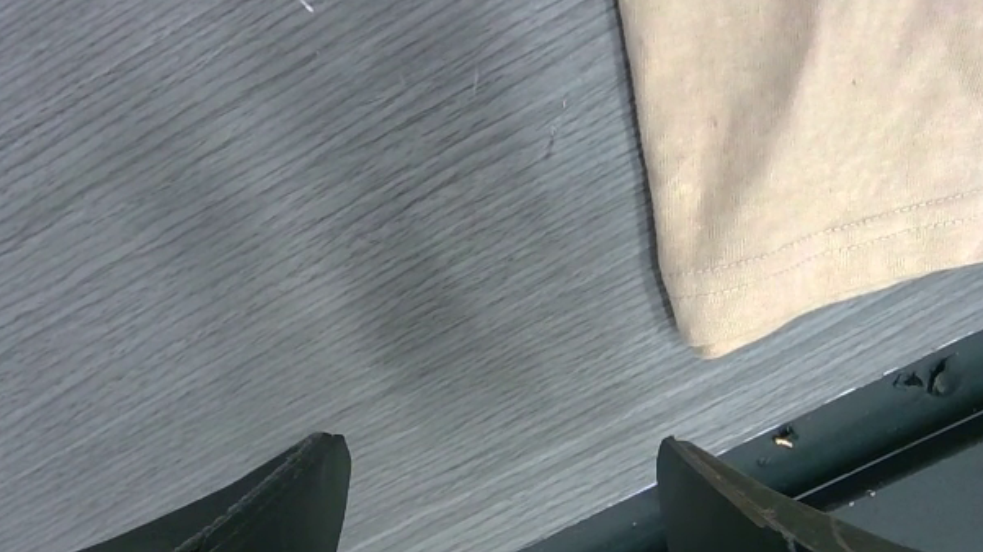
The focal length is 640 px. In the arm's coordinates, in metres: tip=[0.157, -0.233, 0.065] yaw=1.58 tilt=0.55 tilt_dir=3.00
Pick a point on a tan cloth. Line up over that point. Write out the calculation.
Tan cloth: pixel (838, 128)
Spot straight below the gripper: (487, 375)
Gap right in the image ≈ 0.095 m
Gap up in the image ≈ 0.072 m
Image right, in the arm's axes = (cos(yaw), sin(yaw)) = (cos(1.58), sin(1.58)) = (-0.009, 1.000)
Image up, in the arm's axes = (-sin(yaw), cos(yaw)) = (-1.000, -0.009)
Move = gap right × image right + gap up × image up = 0.095 × (-0.009, 1.000) + 0.072 × (-1.000, -0.009) = (-0.073, 0.094) m
New position = tip + move = (0.157, -0.233) + (-0.073, 0.094) = (0.084, -0.139) m
Length of the move = √((-0.073)² + 0.094²) = 0.119 m
Lined up before the move (within 0.02 m)? 0.119 ≥ 0.02, so no
